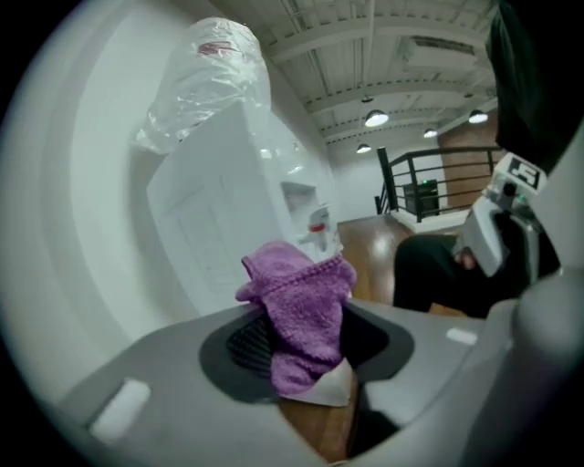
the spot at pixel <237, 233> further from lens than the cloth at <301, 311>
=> yes
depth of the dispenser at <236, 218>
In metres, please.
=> 0.134 metres
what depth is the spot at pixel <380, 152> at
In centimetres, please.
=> 205.7 centimetres
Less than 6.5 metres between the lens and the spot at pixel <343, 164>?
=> yes
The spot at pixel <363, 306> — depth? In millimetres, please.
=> 82 millimetres
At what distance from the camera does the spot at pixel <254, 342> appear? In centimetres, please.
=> 7.6 centimetres
